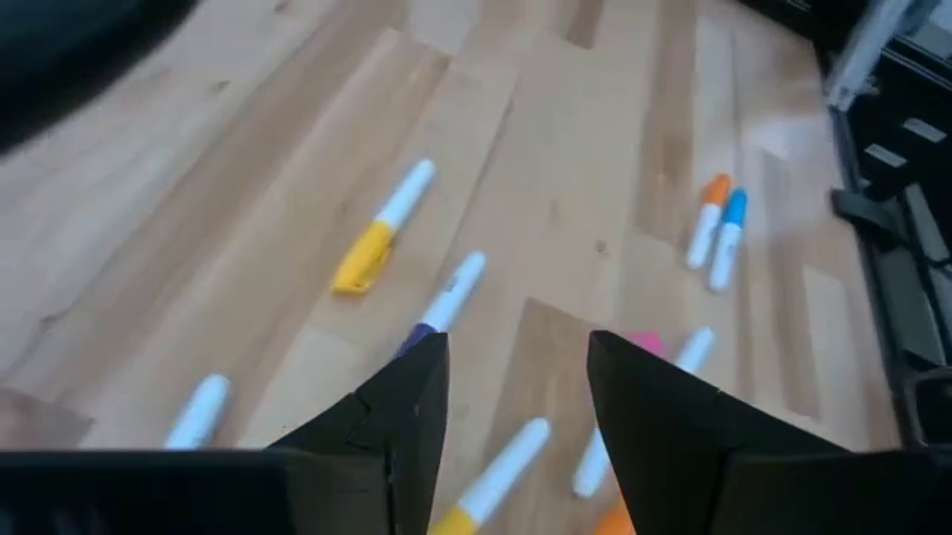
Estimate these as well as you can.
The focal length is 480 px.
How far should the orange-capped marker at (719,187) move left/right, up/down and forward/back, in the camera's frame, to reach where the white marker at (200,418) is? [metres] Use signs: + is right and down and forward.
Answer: -0.253, 0.105, -0.156
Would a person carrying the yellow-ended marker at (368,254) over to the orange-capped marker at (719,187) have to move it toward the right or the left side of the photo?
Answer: right
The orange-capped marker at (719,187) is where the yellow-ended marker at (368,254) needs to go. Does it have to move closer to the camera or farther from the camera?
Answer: farther
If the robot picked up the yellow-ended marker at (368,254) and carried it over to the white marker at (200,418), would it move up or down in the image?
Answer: down
